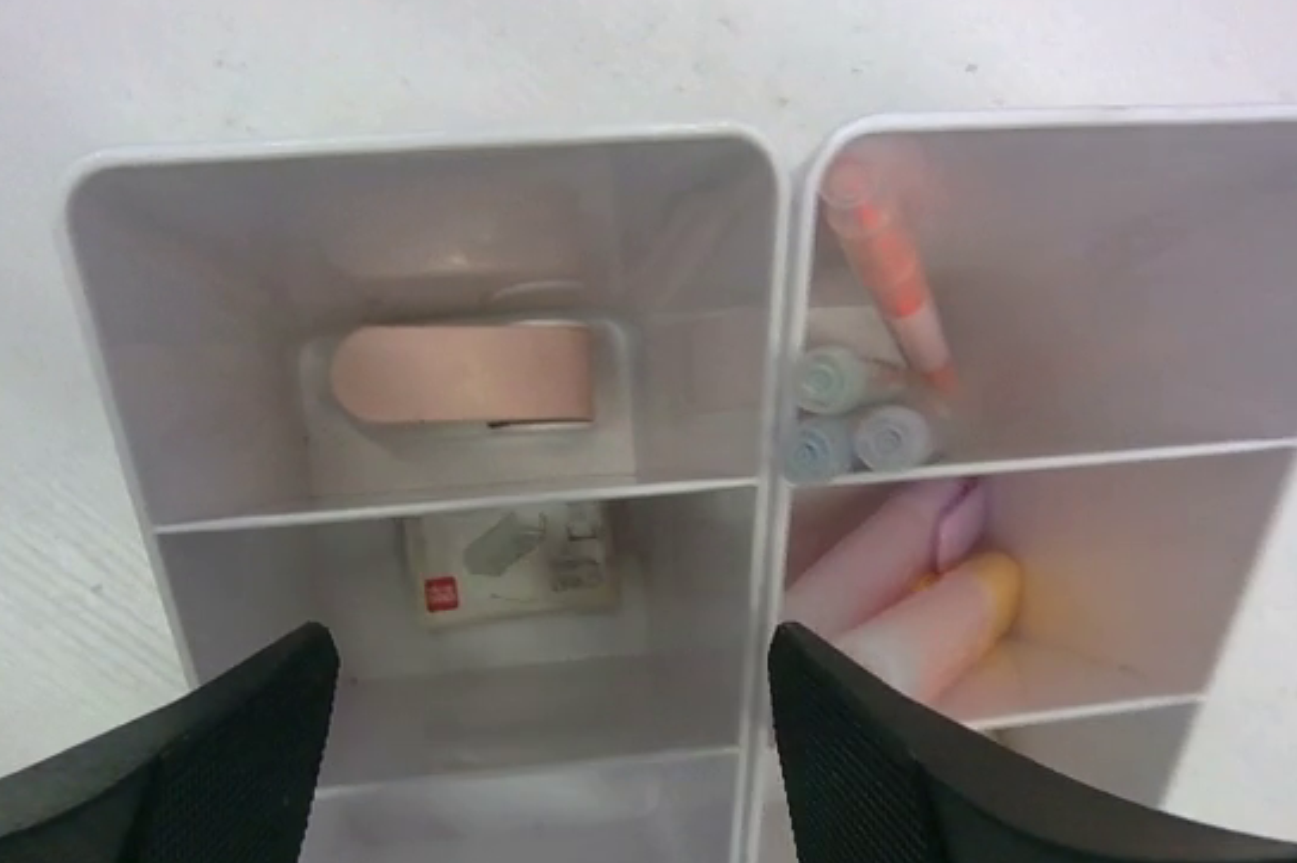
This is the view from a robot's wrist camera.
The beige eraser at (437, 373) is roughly twenty-two millimetres across.
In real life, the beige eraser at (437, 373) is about sixty-one millimetres long.
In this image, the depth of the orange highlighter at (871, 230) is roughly one hundred thirty-five millimetres.
